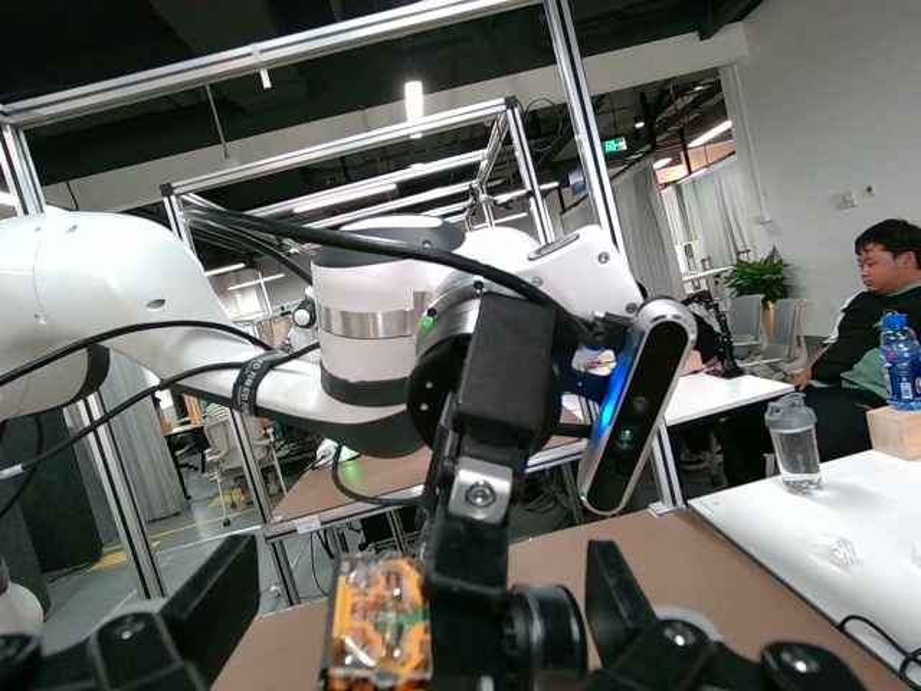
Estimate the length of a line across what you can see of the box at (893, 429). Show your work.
True size: about 10.2 cm
Edges: (893, 409), (893, 455)
Size in the image = 455 - 409 = 46 px
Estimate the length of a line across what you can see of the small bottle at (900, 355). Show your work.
True size: about 21.2 cm
Edges: (900, 314), (900, 409)
Size in the image = 409 - 314 = 95 px
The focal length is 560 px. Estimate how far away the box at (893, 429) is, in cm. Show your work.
Depth = focal length * true size / size in the image = 560 * 10.2 / 46 = 124.2 cm
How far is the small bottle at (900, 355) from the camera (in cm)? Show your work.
Depth = focal length * true size / size in the image = 560 * 21.2 / 95 = 125.0 cm
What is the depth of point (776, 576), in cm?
91.8
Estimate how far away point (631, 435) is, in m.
0.281
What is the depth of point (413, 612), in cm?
16.2
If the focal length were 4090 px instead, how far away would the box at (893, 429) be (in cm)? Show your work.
Depth = focal length * true size / size in the image = 4090 * 10.2 / 46 = 906.9 cm
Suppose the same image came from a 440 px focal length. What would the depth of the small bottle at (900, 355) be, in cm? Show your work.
Depth = focal length * true size / size in the image = 440 * 21.2 / 95 = 98.2 cm
